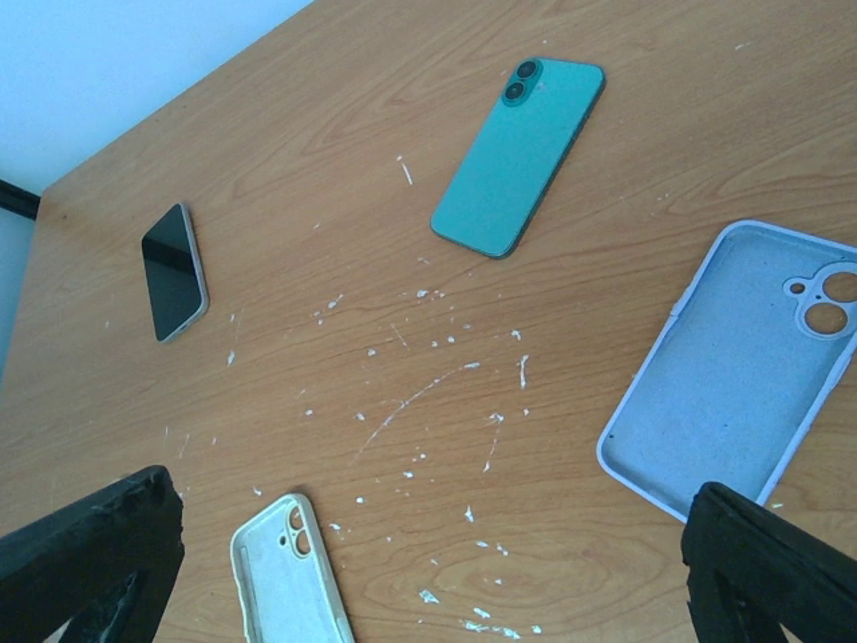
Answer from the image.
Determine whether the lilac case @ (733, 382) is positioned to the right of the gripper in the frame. Yes.
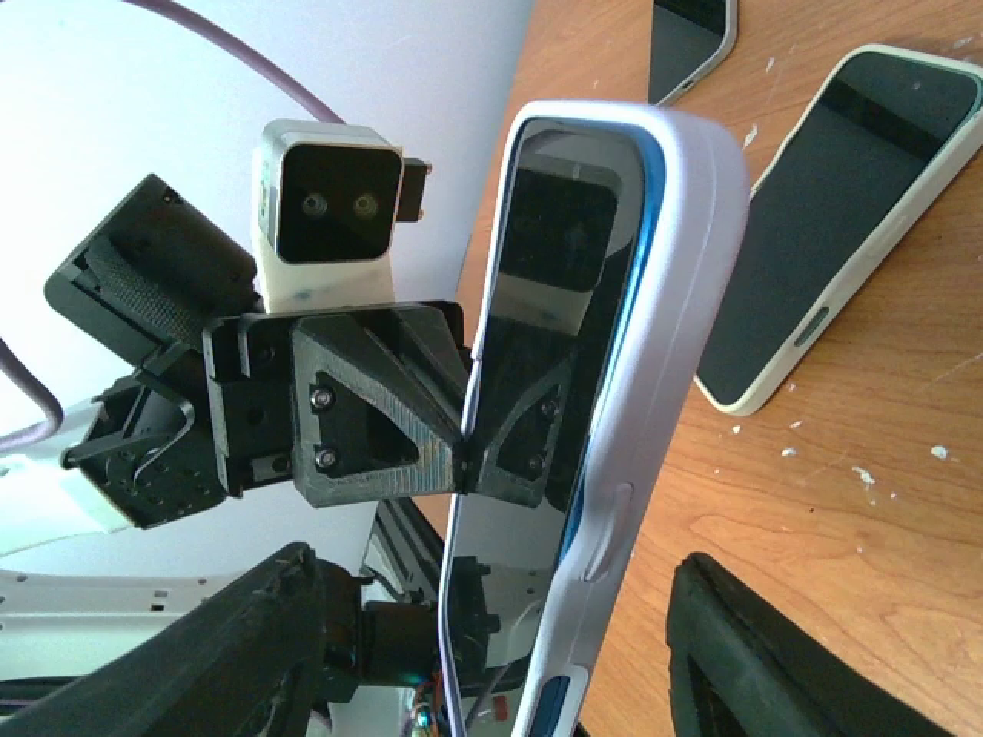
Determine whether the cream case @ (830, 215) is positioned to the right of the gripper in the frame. Yes.
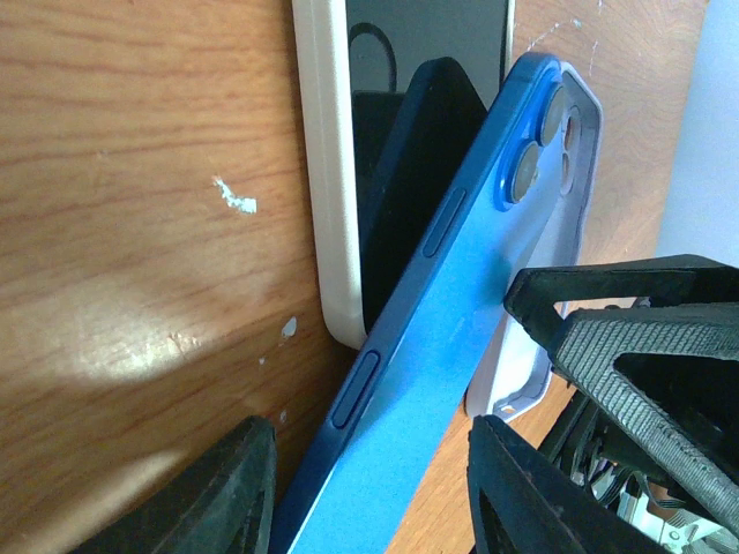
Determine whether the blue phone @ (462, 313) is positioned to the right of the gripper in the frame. Yes.
